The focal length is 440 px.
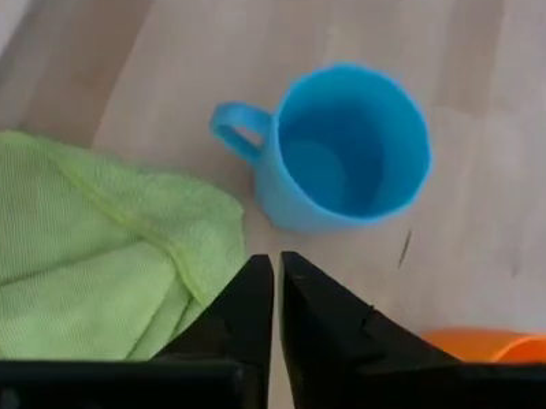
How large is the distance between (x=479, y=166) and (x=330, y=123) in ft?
0.460

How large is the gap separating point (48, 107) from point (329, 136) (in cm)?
19.4

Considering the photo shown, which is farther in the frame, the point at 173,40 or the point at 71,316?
the point at 173,40

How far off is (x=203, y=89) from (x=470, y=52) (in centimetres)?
22.7

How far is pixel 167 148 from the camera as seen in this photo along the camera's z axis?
0.303 m

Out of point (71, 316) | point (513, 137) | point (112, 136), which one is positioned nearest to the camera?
point (71, 316)

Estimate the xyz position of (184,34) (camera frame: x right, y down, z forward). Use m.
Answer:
(-0.067, -0.126, 0.322)

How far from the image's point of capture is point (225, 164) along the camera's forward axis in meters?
0.311

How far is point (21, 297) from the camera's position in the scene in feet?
0.814

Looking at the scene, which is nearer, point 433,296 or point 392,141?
point 392,141

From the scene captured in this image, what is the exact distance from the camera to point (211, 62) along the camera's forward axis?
32.3 centimetres

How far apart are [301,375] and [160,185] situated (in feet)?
0.701

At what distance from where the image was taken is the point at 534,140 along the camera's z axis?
0.379 m

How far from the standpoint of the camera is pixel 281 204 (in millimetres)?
257

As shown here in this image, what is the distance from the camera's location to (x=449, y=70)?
0.373m

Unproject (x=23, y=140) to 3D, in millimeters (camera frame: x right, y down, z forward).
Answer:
(-161, -42, 270)

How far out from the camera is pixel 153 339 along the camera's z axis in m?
0.254

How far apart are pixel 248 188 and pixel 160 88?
95 mm

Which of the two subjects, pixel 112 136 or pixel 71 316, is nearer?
pixel 71 316

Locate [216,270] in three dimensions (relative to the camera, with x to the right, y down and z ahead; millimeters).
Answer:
(-36, 41, 275)

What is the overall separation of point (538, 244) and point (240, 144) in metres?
0.251

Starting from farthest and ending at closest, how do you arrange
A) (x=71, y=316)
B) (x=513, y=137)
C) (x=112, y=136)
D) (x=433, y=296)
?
(x=513, y=137) → (x=433, y=296) → (x=112, y=136) → (x=71, y=316)

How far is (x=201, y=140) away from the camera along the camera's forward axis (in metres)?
0.310
